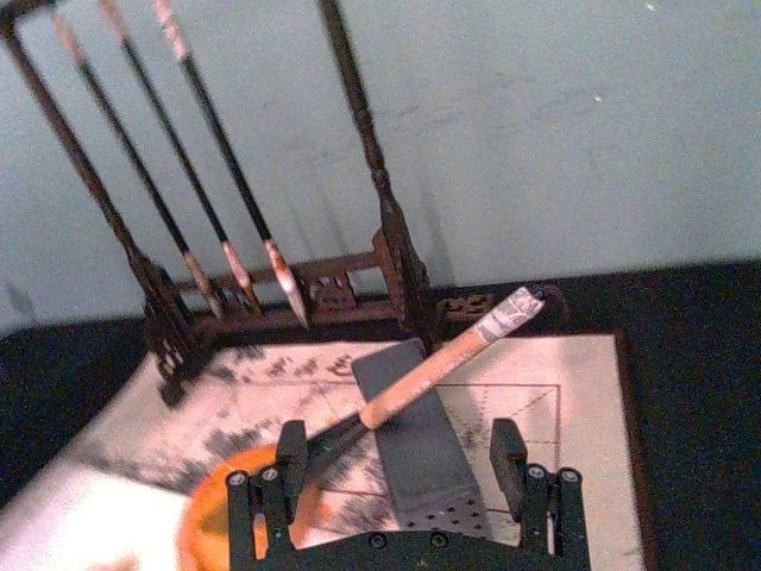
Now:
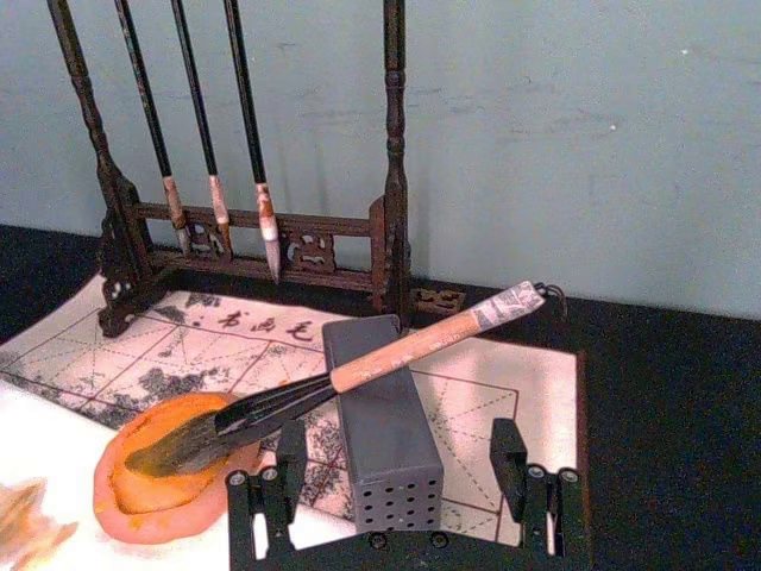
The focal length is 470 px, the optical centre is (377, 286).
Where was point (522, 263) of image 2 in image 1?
[544, 251]
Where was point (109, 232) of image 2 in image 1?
[152, 314]
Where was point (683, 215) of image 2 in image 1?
[696, 167]
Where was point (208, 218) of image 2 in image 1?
[232, 282]
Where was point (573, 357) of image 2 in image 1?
[612, 337]
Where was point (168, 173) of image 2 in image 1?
[186, 249]
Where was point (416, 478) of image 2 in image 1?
[455, 502]
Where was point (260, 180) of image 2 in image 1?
[266, 237]
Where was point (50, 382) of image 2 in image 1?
[130, 461]
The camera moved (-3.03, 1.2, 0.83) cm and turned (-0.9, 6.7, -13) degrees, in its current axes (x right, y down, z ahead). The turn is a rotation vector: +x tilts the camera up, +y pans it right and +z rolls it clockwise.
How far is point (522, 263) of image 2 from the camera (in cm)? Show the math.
In image 1: (544, 251)
Lens distortion: small
Without the rotation = (544, 251) rotated by (0.9, -6.7, 13) degrees = (489, 276)
Parallax in x = 489 - 522 = -33 px
Pixels from centre = 489 - 377 = 112 px
Depth = (focal length × move right - pixels from centre × move ahead) / parallax = (470 × (-3.03) - 112 × 0.83) / (-33) = (-1424.1 - 92.96) / (-33) = -1517.06 / (-33) = 46.0 cm
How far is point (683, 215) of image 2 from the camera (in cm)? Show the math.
In image 1: (696, 167)
Lens distortion: small
Without the rotation = (696, 167) rotated by (0.9, -6.7, 13) degrees = (640, 232)
Parallax in x = 640 - 683 = -43 px
Pixels from centre = 640 - 377 = 263 px
Depth = (focal length × move right - pixels from centre × move ahead) / parallax = (470 × (-3.03) - 263 × 0.83) / (-43) = (-1424.1 - 218.29) / (-43) = -1642.39 / (-43) = 38.2 cm
